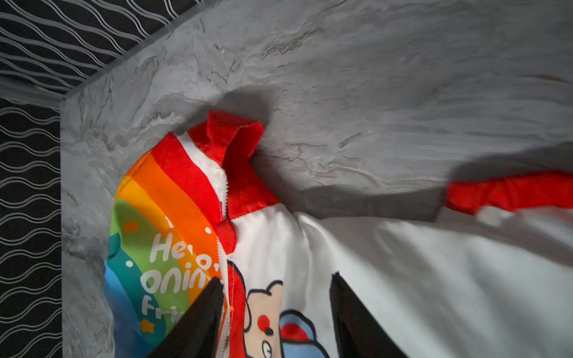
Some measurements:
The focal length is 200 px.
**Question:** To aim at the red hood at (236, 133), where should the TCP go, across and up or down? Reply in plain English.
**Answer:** Roughly 4 centimetres to the left and 3 centimetres up.

